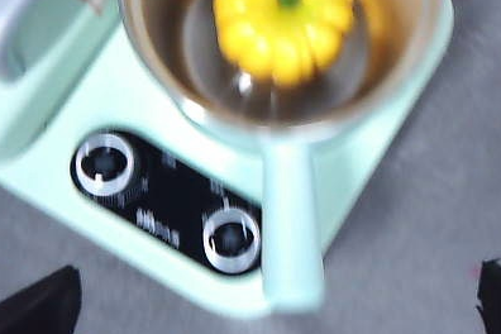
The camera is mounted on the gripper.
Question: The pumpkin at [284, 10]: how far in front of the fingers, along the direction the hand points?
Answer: 21.0cm.

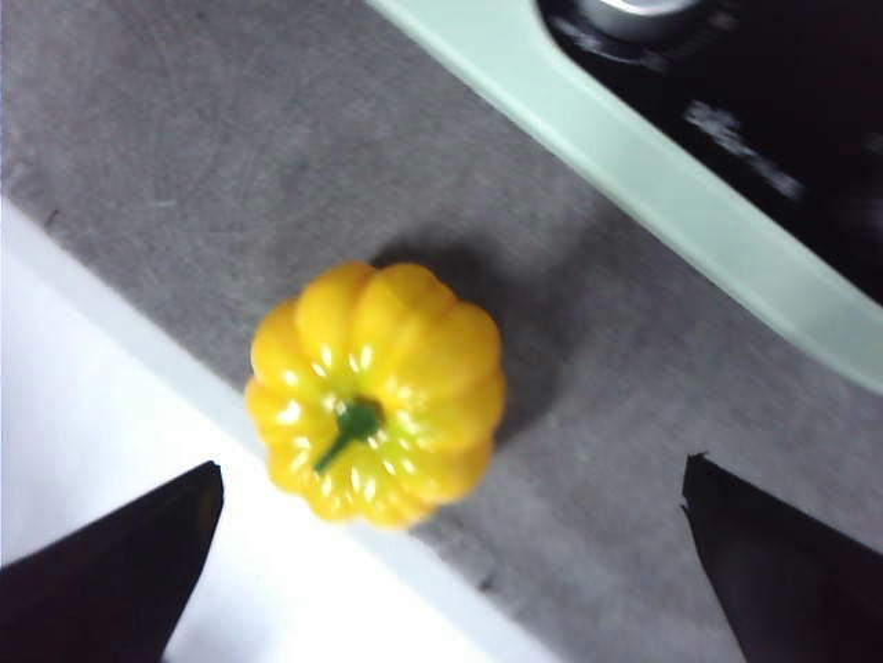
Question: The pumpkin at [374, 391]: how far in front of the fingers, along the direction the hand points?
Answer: 5.5cm.

